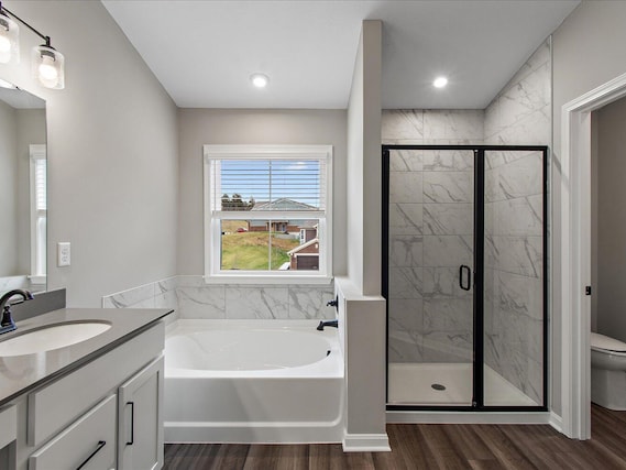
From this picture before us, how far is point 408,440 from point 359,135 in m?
1.94

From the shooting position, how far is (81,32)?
1.77 metres

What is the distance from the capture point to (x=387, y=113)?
10.4 ft

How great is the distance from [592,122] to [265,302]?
343 centimetres

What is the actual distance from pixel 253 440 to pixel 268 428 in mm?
116

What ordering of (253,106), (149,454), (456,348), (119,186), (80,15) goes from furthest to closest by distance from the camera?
(253,106) → (456,348) → (119,186) → (80,15) → (149,454)

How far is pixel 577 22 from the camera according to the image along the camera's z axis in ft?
6.33

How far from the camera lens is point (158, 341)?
147 centimetres

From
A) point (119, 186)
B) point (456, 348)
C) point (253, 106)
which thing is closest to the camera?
point (119, 186)

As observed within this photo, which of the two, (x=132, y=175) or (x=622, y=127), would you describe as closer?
(x=132, y=175)

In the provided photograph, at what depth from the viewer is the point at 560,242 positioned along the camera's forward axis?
80.8 inches

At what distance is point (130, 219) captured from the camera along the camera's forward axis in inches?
88.5

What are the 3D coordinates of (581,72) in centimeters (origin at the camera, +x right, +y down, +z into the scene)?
(157, -95, 191)

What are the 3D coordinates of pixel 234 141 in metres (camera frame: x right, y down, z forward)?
(-0.73, -0.88, 3.12)

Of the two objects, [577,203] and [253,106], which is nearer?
[577,203]

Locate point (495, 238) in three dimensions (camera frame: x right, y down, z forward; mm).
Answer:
(1344, 24, 2409)

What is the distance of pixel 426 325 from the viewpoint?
8.85 feet

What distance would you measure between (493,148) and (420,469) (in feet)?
6.54

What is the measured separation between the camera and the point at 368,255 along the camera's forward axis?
201cm

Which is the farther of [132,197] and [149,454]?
[132,197]

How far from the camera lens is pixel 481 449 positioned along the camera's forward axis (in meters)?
1.91

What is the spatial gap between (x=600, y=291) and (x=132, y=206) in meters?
3.96

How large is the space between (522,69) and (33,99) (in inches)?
121
